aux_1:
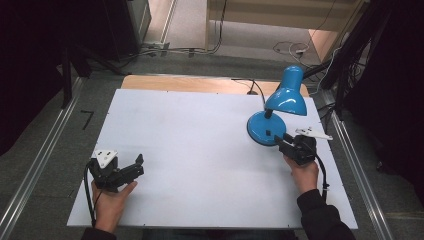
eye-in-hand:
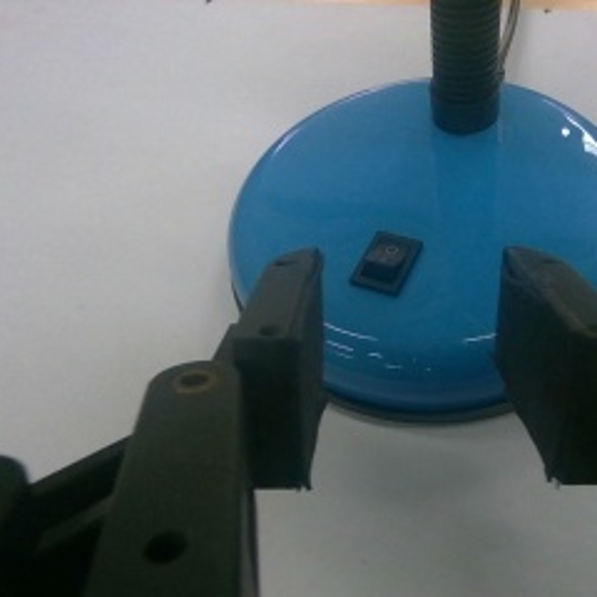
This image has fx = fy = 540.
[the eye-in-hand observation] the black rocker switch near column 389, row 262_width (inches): 0.5
